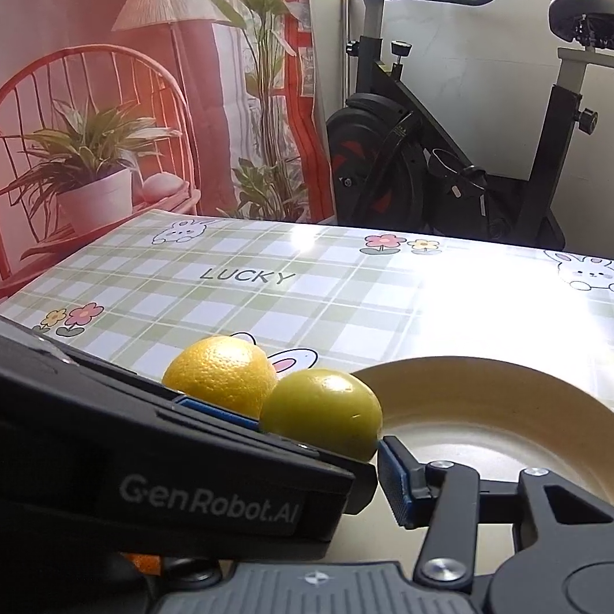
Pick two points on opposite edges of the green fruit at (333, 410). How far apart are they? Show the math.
Physical size ≈ 3.9 cm
Edges: (271, 391), (382, 426)
Size in pixels = √((382 − 271)² + (426 − 391)²) = 116 px
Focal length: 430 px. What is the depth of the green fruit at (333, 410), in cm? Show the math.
Distance = focal length × physical size / size in pixels = 430 × 3.9 / 116 = 14.5 cm
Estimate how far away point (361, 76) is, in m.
1.02
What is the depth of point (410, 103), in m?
0.95
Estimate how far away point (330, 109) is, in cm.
116.9
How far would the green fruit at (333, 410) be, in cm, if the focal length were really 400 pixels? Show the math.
Distance = focal length × physical size / size in pixels = 400 × 3.9 / 116 = 13.4 cm
